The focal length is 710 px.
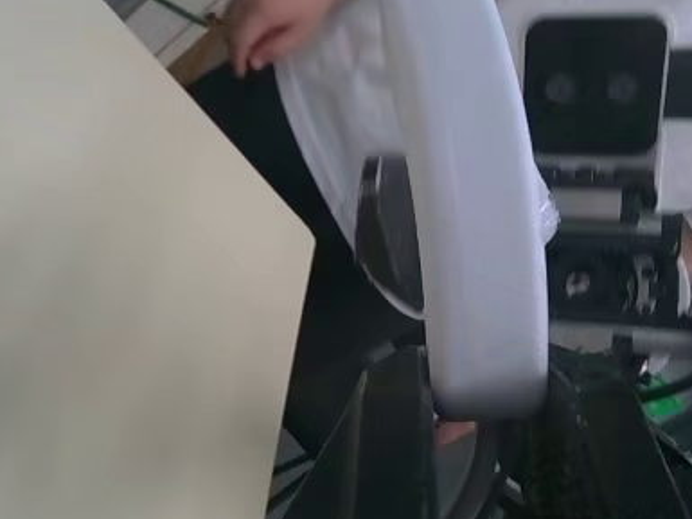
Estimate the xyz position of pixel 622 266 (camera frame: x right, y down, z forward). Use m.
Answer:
(0.074, 0.002, 0.185)

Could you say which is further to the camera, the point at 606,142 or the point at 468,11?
the point at 606,142

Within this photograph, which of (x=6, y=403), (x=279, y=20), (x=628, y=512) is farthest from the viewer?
(x=279, y=20)

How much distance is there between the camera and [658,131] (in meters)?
0.196

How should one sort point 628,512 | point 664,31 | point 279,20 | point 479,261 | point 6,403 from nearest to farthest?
point 628,512, point 479,261, point 664,31, point 6,403, point 279,20

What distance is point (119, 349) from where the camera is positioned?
0.359 meters

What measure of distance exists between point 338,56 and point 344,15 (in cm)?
4.2

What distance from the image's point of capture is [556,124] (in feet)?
0.668

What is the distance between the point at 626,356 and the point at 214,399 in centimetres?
27.2

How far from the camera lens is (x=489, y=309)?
0.081m

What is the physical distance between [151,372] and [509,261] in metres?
0.316

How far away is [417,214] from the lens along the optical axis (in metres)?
0.086

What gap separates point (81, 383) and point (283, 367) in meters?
0.175

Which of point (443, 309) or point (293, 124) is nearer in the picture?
point (443, 309)

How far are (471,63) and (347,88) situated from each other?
68.3 centimetres

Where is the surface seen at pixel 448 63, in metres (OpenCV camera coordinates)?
(0.013, -0.024, 0.087)

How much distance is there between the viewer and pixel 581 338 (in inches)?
6.98

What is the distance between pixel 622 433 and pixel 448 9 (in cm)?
5.6

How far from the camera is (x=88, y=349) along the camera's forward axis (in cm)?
34.1

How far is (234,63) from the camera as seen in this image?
0.743 m

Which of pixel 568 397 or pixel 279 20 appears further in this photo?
pixel 279 20

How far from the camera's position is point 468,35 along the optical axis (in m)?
0.089

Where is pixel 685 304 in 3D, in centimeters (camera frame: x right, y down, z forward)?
(9.3, 1.2, 18.5)
